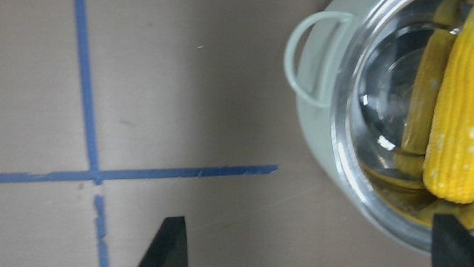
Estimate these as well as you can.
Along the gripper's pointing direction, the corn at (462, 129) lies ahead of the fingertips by 19.1 centimeters.
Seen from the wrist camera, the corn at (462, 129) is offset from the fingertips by 15.1 centimeters to the right.
